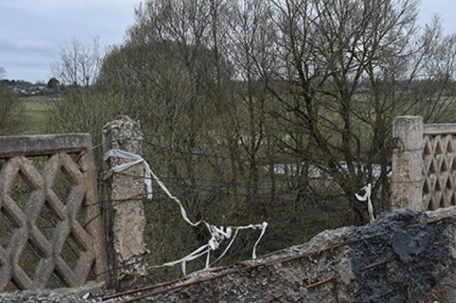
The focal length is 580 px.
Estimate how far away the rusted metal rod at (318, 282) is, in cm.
510.5
